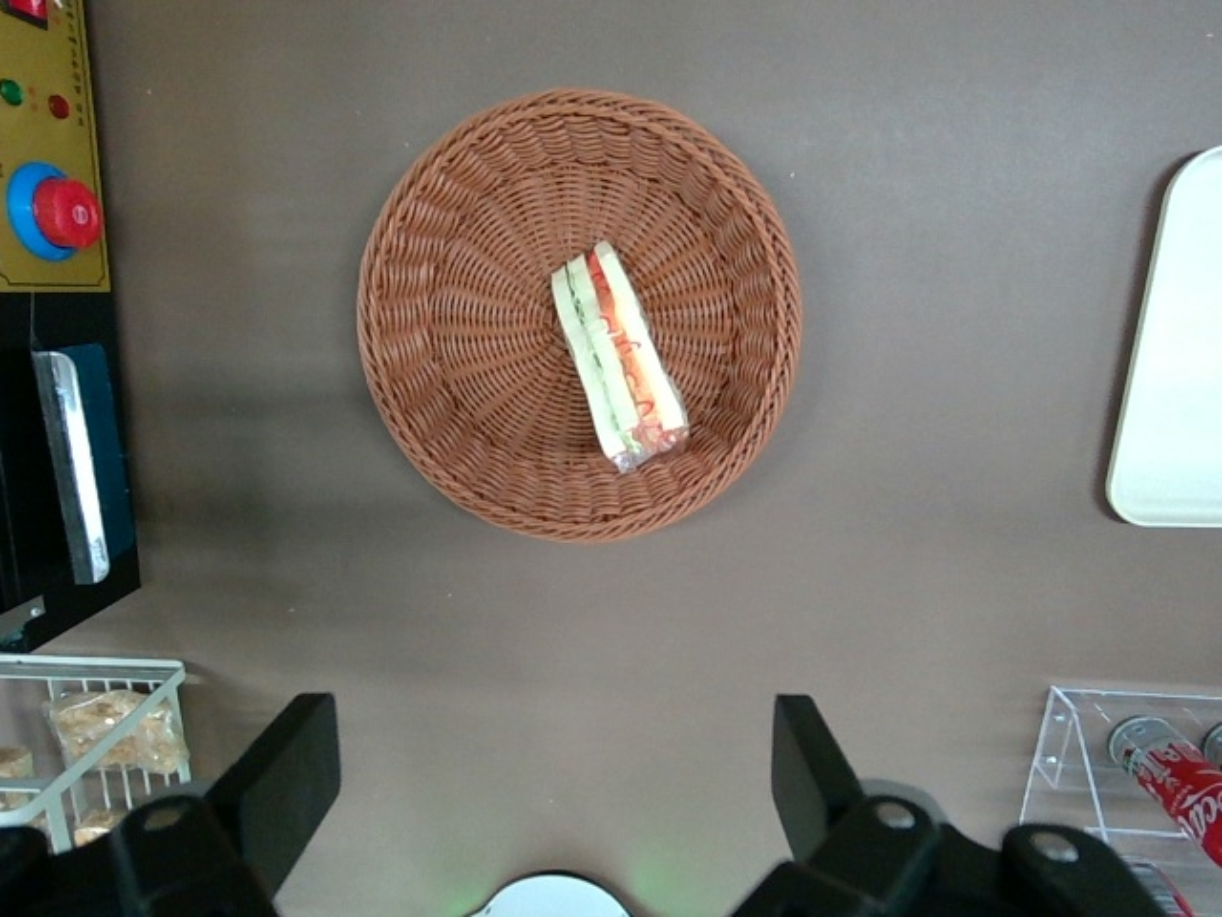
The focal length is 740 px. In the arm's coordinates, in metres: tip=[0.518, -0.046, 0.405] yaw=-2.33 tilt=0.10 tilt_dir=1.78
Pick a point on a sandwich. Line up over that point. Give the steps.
Sandwich: pixel (615, 360)
Going straight down, the gripper lands at: (619, 440)
Error right in the picture ≈ -0.003 m
Error up in the picture ≈ 0.044 m
Picture right, in the arm's axes = (cos(yaw), sin(yaw)) = (cos(-2.33), sin(-2.33)) = (-0.688, -0.725)
Picture up, in the arm's axes = (-sin(yaw), cos(yaw)) = (0.725, -0.688)
Move = error right · picture right + error up · picture up = -0.003 · (-0.688, -0.725) + 0.044 · (0.725, -0.688) = (0.034, -0.028) m
Goal = tip + move = (0.518, -0.046) + (0.034, -0.028) = (0.552, -0.074) m
Length of the move = √(0.034² + (-0.028)²) = 0.044 m
Lined up before the move (within 0.02 m)? 0.044 ≥ 0.02, so no
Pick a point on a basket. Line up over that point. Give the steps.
Basket: pixel (459, 325)
Going straight down, the gripper lands at: (619, 440)
Error right in the picture ≈ -0.119 m
Error up in the picture ≈ 0.061 m
Picture right, in the arm's axes = (cos(yaw), sin(yaw)) = (cos(-2.33), sin(-2.33)) = (-0.688, -0.725)
Picture up, in the arm's axes = (-sin(yaw), cos(yaw)) = (0.725, -0.688)
Move = error right · picture right + error up · picture up = -0.119 · (-0.688, -0.725) + 0.061 · (0.725, -0.688) = (0.126, 0.044) m
Goal = tip + move = (0.518, -0.046) + (0.126, 0.044) = (0.644, -0.002) m
Length of the move = √(0.126² + 0.044²) = 0.133 m
Lined up before the move (within 0.02 m)? 0.133 ≥ 0.02, so no
